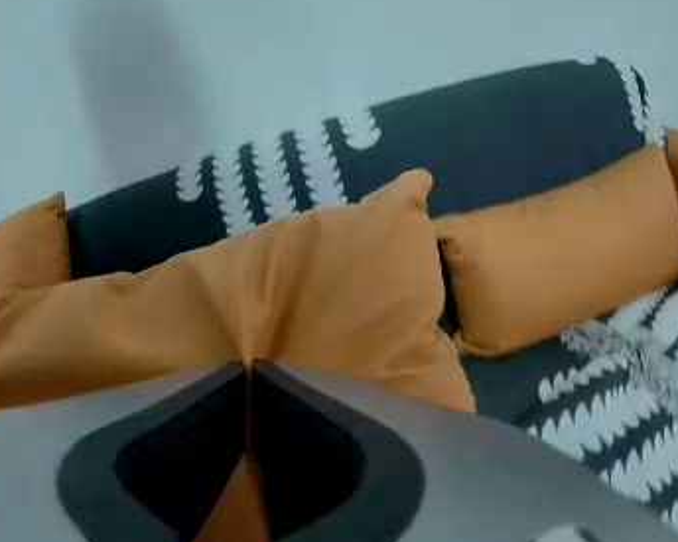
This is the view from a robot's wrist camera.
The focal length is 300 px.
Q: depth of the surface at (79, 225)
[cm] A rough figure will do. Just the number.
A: 41
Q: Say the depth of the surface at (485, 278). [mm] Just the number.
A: 330
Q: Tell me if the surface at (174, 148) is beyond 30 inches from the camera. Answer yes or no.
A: no
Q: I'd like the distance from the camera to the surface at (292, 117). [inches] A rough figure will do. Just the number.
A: 15
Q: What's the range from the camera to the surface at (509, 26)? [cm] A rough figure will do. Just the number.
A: 34
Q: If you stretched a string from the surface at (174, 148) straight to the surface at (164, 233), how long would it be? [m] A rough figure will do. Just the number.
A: 0.14
